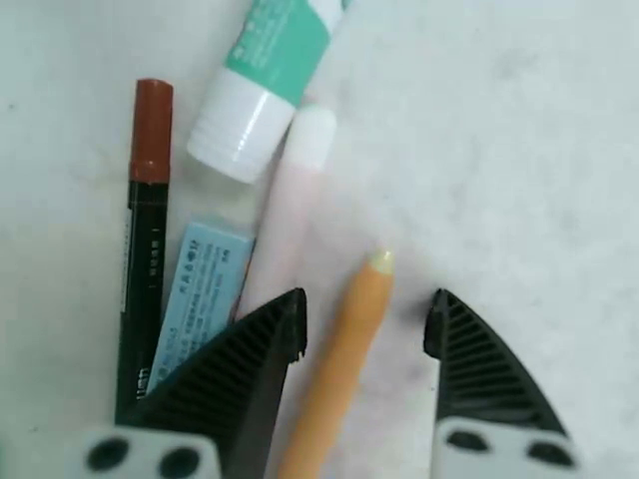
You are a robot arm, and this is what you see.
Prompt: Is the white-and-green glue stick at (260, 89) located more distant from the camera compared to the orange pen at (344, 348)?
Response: No

